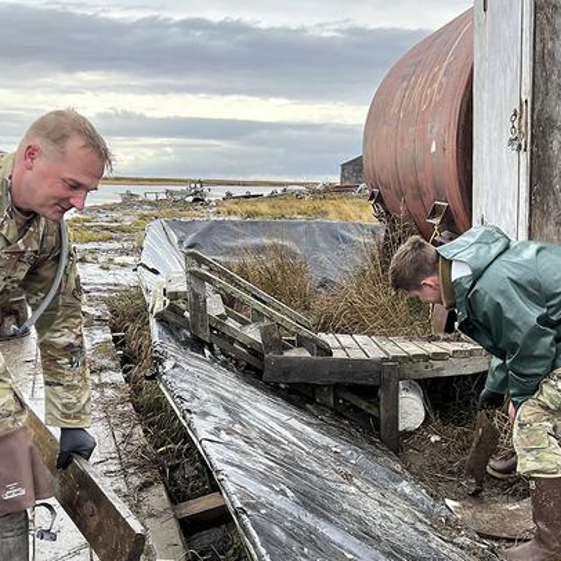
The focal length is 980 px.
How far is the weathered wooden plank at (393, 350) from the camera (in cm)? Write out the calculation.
Edge pixels: (372, 337), (410, 360)
Physical span ≈ 31.1 cm
Apparent span = sqrt((410 - 372)^2 + (360 - 337)^2) = 44 px
Distance = focal length * physical span / apparent span = 980 * 31.1 / 44 = 692.7 cm
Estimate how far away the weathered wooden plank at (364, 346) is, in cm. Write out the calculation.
Edge pixels: (341, 335), (386, 358)
Physical span ≈ 36.3 cm
Apparent span = sqrt((386 - 341)^2 + (358 - 335)^2) = 51 px
Distance = focal length * physical span / apparent span = 980 * 36.3 / 51 = 697.5 cm
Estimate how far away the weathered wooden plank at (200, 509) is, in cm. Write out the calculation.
Edge pixels: (175, 517), (226, 501)
Physical span ≈ 23.9 cm
Apparent span = sqrt((226 - 175)^2 + (517 - 501)^2) = 53 px
Distance = focal length * physical span / apparent span = 980 * 23.9 / 53 = 441.9 cm
